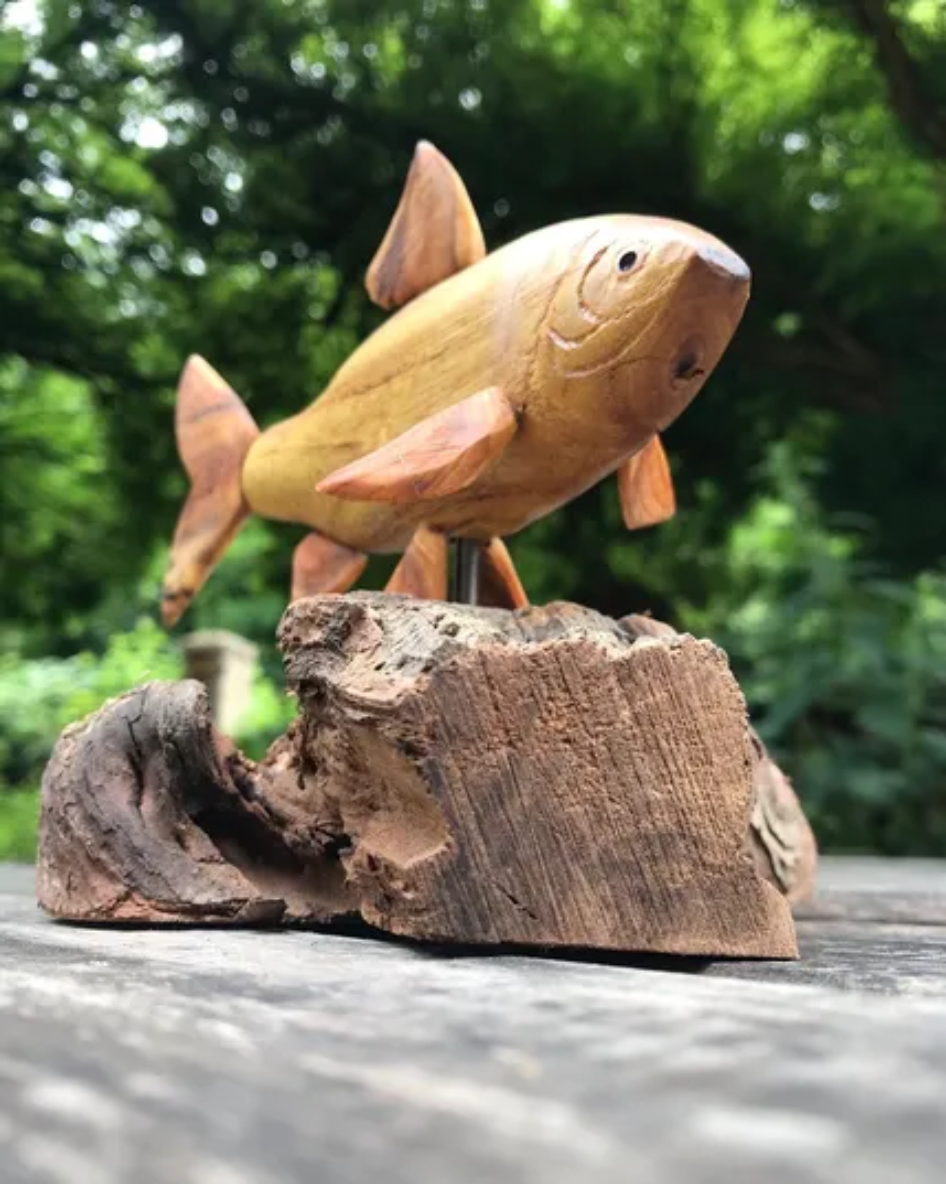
How far does the camera sit from the pectoral fin seen at <431, 455>? Reply in plain English.
From where the picture was taken, the pectoral fin seen at <431, 455> is about 15.2 in away.
How far does the camera sit from the dorsal fin seen at <426, 232>? Reply in plain English.
From where the picture was taken, the dorsal fin seen at <426, 232> is about 17.1 in away.
How far does the camera sit from the tail fin seen at <210, 481>? Reply in plain English.
From where the picture was taken, the tail fin seen at <210, 481> is about 19.1 in away.
How far does the camera sit from point <594, 852>? Reply in plain English.
From where the picture was taken, point <594, 852> is about 12.7 in away.
